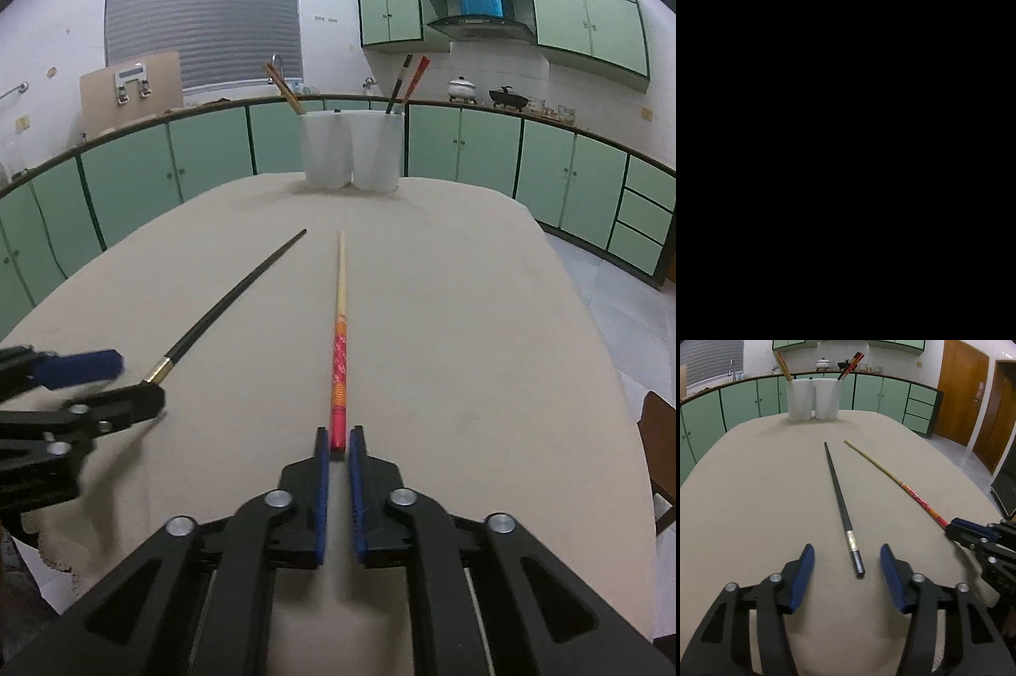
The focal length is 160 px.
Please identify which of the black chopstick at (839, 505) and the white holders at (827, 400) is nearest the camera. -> Going with the black chopstick.
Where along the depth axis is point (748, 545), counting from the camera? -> It's 0.122 meters away.
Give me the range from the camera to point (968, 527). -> 0.128 meters.
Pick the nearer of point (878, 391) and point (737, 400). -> Should be point (737, 400).
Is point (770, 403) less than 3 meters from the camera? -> Yes
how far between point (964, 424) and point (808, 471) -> Looks like 3.136 meters.
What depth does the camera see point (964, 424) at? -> Depth: 1.976 meters.
